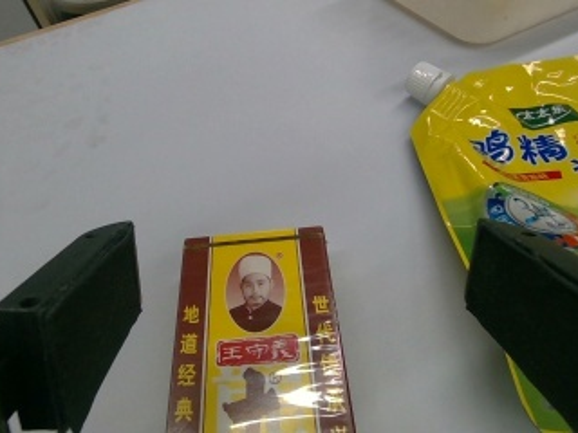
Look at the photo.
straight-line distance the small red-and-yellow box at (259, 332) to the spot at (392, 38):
24.6 centimetres.
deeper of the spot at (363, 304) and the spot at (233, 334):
The spot at (363, 304).
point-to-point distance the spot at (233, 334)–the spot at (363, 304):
5.9 centimetres.
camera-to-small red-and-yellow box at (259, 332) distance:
13.6 centimetres.
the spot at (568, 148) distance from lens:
19.9 centimetres.
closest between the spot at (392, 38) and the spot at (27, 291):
The spot at (27, 291).
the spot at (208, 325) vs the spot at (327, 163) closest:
The spot at (208, 325).
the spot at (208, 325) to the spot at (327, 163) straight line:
11.6 centimetres.
